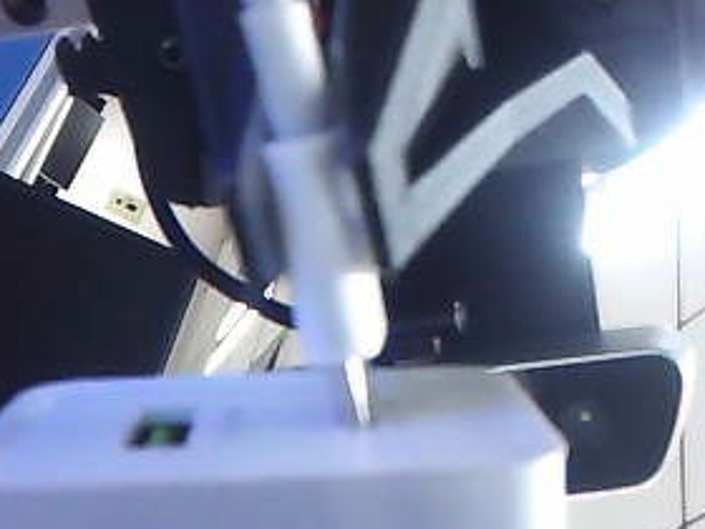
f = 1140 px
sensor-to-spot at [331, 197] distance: 10 centimeters
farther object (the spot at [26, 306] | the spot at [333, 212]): the spot at [26, 306]
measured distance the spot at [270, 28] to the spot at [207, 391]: 3 centimeters
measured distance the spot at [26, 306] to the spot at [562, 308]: 32 centimeters
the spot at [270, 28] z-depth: 10 centimeters
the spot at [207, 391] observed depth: 10 centimeters
